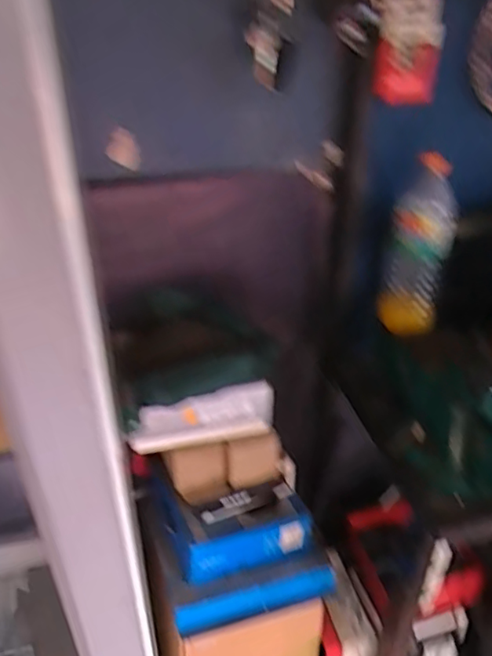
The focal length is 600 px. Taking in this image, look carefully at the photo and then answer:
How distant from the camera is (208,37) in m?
0.718

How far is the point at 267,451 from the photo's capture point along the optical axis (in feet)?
2.893

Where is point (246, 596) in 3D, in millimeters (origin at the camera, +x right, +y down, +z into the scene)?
(0, 440, 925)

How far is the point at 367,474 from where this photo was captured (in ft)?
3.825

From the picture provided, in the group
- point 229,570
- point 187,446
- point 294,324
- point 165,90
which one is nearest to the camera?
point 165,90

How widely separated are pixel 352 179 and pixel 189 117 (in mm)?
245

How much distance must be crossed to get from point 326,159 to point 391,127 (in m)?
0.105

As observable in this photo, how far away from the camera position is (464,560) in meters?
1.014

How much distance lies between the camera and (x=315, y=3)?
2.366ft

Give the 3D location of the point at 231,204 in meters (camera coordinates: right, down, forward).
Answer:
(-0.020, -0.182, 0.930)

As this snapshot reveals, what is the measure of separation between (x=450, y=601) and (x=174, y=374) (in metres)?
0.670

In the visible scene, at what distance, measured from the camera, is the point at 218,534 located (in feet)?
3.020

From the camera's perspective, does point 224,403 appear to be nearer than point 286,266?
Yes

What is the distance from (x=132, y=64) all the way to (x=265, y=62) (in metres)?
0.165

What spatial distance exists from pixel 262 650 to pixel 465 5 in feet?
3.246

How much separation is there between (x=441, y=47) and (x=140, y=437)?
63.4 centimetres

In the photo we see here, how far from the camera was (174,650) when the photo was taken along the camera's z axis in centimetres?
90.7

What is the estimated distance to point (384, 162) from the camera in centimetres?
86.3

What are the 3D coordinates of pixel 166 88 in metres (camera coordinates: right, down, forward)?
(-0.093, -0.280, 0.754)

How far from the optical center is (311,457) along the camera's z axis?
3.869 feet

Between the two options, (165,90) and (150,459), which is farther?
(150,459)

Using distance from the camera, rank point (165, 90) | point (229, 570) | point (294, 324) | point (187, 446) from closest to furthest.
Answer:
point (165, 90) < point (187, 446) < point (229, 570) < point (294, 324)

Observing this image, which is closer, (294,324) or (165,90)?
(165,90)
